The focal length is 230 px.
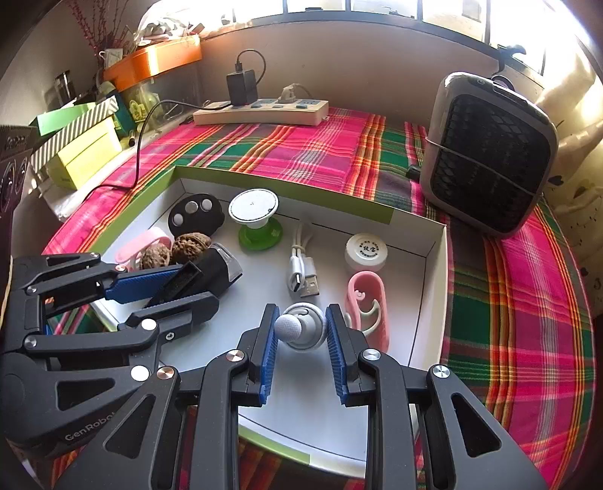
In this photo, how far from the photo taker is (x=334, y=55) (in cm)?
33.6

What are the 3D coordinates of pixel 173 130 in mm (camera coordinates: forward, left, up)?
(385, 264, 257)

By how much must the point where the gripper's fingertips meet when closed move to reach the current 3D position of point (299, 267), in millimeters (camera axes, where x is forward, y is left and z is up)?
(7, 2, 28)

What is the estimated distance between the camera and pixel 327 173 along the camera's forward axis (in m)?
0.229

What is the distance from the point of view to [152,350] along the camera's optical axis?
77mm

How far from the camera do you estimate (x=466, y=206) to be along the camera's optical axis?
0.161m

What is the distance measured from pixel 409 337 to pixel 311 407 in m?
0.069

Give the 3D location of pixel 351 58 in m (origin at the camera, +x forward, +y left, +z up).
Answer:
(0.327, -0.100, 0.382)

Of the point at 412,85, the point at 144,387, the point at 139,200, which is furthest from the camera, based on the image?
the point at 412,85

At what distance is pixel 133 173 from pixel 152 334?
314mm

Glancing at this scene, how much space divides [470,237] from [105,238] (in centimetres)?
31.8

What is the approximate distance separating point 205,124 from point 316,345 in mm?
440

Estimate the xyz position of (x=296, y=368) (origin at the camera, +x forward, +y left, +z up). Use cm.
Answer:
(11.6, 0.2, -6.3)

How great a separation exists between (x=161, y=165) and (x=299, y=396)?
1.085 ft

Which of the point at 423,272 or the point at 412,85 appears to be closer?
the point at 423,272

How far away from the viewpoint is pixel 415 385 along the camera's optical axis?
0.063 m

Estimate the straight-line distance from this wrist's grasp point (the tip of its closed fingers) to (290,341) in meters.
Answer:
0.027

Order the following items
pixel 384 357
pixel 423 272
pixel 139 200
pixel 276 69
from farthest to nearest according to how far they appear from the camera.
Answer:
1. pixel 276 69
2. pixel 139 200
3. pixel 423 272
4. pixel 384 357

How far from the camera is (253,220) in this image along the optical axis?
0.464ft

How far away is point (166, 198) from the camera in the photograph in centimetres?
19.8

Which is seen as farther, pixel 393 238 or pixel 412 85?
pixel 412 85

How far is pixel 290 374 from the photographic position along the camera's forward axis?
0.372ft

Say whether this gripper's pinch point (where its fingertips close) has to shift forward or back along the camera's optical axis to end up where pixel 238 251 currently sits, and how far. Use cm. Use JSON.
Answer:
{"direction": "forward", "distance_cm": 3.8}

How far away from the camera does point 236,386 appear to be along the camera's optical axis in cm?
6.7

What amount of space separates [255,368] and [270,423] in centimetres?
5.3

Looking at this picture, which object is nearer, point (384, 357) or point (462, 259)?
point (384, 357)

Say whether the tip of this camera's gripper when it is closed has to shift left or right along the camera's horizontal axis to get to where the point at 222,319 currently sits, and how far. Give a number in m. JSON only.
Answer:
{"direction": "left", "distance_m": 0.049}
